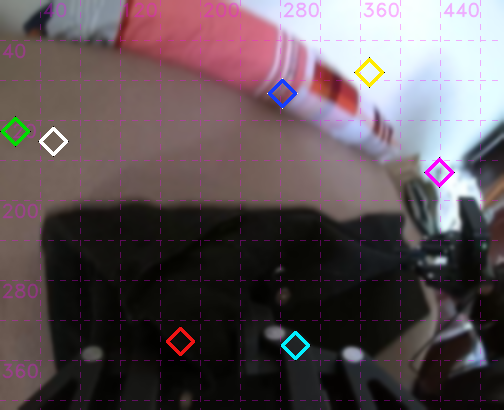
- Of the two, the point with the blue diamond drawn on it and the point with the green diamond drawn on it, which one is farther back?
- the point with the blue diamond drawn on it
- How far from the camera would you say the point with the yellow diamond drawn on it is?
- ~62.3 centimetres
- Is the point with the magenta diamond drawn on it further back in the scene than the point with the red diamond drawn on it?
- yep
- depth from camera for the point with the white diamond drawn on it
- ~21.3 centimetres
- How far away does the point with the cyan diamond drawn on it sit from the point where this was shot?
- ~7.2 centimetres
